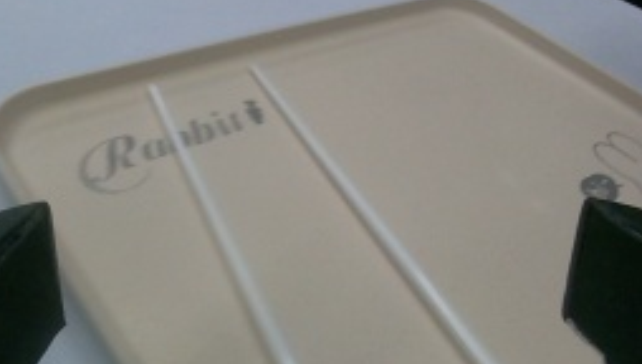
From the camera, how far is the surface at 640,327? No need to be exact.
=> Close to 8 centimetres.
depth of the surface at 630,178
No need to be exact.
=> The depth is 33 centimetres.
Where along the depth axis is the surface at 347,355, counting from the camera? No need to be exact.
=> Its depth is about 19 centimetres.
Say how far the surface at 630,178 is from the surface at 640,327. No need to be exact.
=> The distance is about 28 centimetres.
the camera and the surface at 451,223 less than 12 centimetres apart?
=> nope
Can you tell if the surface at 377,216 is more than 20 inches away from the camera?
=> nope
